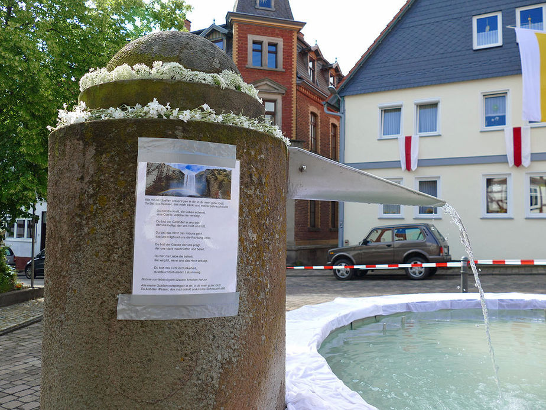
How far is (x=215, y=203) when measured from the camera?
8.35 ft

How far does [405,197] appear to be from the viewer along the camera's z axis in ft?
12.9

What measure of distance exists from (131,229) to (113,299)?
1.12 ft

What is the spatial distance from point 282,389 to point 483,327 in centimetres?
524

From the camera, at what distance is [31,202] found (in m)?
11.3

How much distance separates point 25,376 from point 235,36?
21.9 metres

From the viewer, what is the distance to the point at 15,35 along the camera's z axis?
10.2 meters

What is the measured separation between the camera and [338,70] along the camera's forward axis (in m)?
32.7

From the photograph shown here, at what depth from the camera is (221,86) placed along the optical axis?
9.04 feet

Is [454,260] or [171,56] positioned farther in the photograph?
[454,260]

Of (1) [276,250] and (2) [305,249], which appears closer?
(1) [276,250]

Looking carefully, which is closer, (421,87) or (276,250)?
(276,250)

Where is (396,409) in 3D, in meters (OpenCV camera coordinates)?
(0.95, 1.57, 3.91)

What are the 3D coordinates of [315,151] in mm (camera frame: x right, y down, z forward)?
(2344, -2983, 28172)

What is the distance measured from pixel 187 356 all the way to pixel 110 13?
13000mm

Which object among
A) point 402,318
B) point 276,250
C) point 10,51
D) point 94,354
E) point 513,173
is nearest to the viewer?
point 94,354

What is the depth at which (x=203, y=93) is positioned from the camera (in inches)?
106

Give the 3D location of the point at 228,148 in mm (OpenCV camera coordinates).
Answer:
(-229, -291, 2607)

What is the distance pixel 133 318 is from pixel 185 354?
305 millimetres

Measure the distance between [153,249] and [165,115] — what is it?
673 mm

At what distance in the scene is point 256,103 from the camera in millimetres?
3004

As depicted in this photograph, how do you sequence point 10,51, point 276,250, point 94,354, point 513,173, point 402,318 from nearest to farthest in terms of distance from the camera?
1. point 94,354
2. point 276,250
3. point 402,318
4. point 10,51
5. point 513,173

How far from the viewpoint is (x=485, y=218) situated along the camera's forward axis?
18797 millimetres
